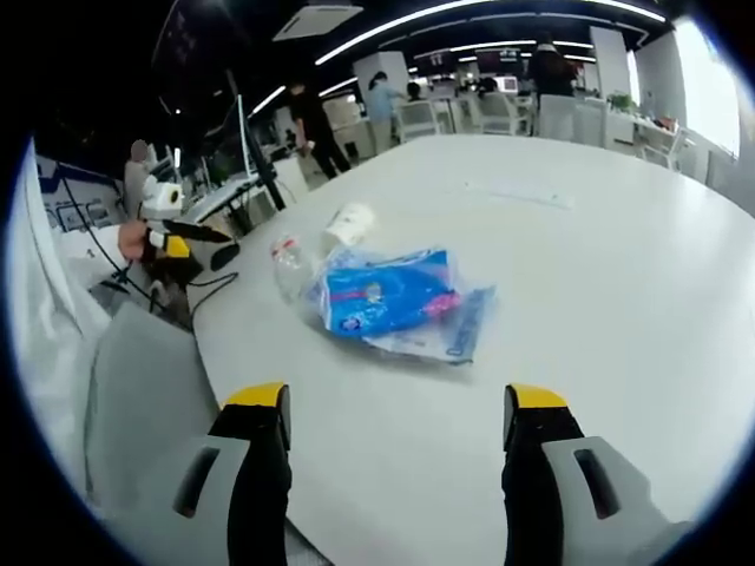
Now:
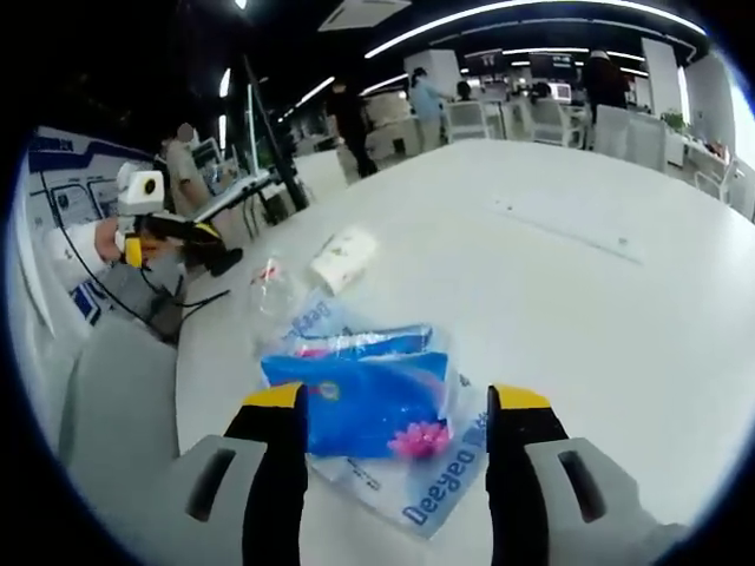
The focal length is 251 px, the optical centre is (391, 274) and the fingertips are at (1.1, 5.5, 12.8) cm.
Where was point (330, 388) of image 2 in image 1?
[374, 290]
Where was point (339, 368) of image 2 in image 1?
[379, 273]
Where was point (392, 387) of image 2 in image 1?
[415, 279]
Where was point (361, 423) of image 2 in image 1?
[400, 306]
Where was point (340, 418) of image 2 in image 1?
[384, 306]
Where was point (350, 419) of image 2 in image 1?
[392, 305]
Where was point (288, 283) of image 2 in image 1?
[303, 254]
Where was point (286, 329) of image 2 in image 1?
[323, 270]
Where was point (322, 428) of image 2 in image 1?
[372, 320]
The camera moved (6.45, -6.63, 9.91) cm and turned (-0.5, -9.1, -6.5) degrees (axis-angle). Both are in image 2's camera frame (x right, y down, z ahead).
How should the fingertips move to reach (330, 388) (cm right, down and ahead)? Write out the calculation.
Same point in image 1: (374, 290)
Lens distortion: too large to triangulate
Estimated depth ≈ 16.1 cm
Right of the camera ≈ -4.3 cm
Down from the camera ≈ 8.1 cm
Offset = (right, down, depth) - fingertips = (-4.3, 8.1, 16.1) - (1.1, 5.5, 12.8) = (-5.4, 2.6, 3.3) cm
Between the fingers? no
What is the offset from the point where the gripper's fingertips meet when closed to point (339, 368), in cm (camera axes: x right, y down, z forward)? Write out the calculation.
Same point in image 1: (379, 273)
Lens distortion: too large to triangulate
Estimated depth ≈ 16.0 cm
Right of the camera ≈ -3.6 cm
Down from the camera ≈ 6.4 cm
Offset = (right, down, depth) - fingertips = (-3.6, 6.4, 16.0) - (1.1, 5.5, 12.8) = (-4.7, 0.9, 3.2) cm
Between the fingers? no
